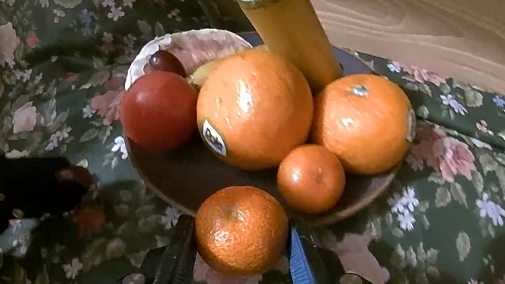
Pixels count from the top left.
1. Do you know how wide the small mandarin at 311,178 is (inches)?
1.3
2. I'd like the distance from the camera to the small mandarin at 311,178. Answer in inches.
5.3
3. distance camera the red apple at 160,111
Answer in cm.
15.7
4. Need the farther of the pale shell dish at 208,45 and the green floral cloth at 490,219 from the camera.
pale shell dish
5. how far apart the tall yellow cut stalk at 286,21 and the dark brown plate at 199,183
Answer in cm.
10.0
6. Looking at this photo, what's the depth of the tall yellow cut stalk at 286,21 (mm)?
138
